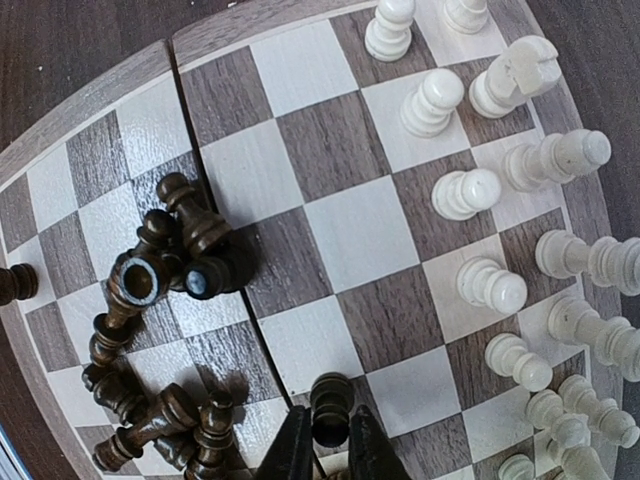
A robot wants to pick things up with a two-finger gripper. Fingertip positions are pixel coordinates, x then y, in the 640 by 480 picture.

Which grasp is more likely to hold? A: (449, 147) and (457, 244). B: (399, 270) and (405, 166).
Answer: A

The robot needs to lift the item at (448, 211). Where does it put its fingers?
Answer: [[456, 145], [461, 245]]

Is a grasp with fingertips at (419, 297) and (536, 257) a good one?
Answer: Yes

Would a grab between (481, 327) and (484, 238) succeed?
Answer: Yes

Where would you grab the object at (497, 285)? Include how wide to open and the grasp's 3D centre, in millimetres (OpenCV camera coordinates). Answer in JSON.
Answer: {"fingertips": [[406, 277], [542, 286]], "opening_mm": 51, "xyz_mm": [50, 14, 101]}

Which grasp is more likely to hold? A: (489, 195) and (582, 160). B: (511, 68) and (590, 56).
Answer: A

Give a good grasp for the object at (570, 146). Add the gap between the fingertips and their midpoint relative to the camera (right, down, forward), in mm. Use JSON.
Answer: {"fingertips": [[517, 109], [547, 221]], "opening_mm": 37, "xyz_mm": [67, -23, 93]}

